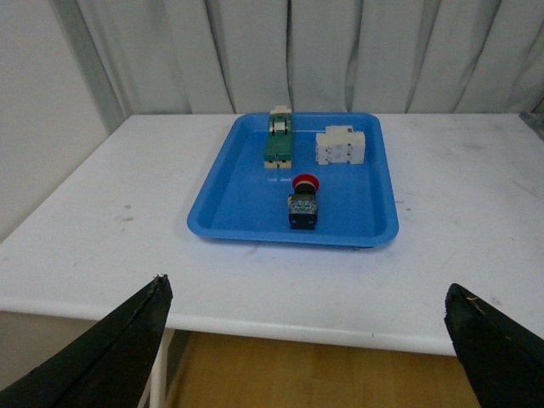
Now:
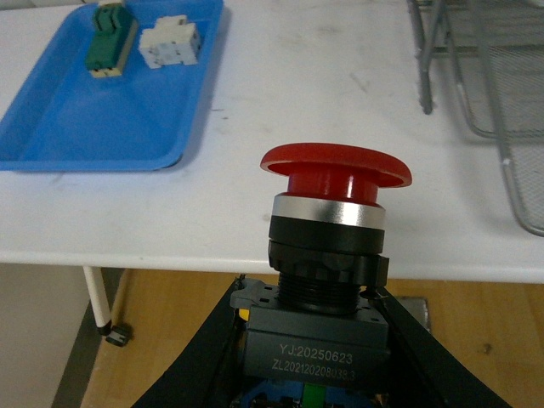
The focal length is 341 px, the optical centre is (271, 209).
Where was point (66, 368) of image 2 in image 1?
out of view
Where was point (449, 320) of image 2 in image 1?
out of view
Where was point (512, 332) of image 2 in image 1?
out of view
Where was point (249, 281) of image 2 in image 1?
on the gripper
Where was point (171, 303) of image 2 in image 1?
out of view
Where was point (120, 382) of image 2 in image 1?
out of view
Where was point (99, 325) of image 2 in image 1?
out of view
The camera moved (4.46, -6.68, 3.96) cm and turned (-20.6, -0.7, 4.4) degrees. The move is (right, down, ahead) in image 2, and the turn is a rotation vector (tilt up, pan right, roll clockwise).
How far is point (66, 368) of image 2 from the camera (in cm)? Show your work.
Same point in image 1: out of view, so can't triangulate
Depth by eye ≈ 95.6 cm
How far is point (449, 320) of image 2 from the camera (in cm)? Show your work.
Same point in image 1: out of view, so can't triangulate
Depth by eye ≈ 97.3 cm
